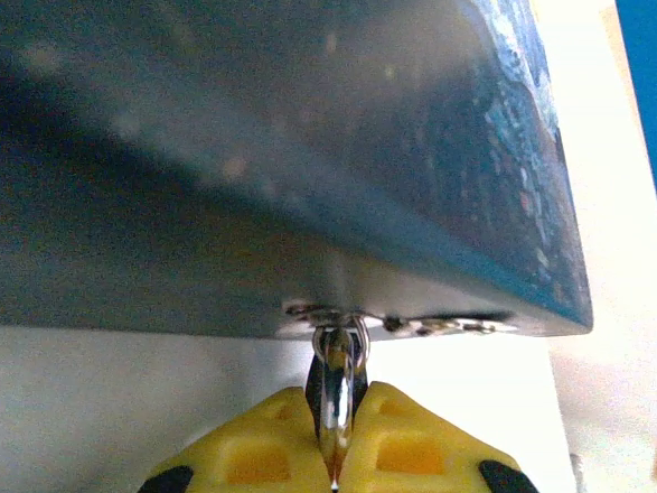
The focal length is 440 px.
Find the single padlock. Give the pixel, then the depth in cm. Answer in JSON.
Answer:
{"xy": [336, 374], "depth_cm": 7.5}

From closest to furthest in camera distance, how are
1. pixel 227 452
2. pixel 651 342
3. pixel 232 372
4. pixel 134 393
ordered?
pixel 227 452 → pixel 134 393 → pixel 232 372 → pixel 651 342

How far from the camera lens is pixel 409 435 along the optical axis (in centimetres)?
7.1

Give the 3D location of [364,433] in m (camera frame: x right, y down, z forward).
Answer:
(0.006, 0.031, 0.072)

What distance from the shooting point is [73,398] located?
77 millimetres

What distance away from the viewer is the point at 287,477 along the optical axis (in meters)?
0.062

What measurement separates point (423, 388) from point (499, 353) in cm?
13.8

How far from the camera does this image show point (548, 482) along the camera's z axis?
368 millimetres

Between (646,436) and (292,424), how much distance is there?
574 millimetres

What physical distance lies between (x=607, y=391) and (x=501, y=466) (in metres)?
0.545

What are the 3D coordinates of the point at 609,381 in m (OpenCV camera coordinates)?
(0.321, 0.154, 0.496)

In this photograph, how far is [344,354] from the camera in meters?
0.076

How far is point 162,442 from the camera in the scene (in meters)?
0.090

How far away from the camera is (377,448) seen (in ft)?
0.227

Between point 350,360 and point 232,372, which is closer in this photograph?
point 350,360

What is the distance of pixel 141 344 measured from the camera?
90 mm
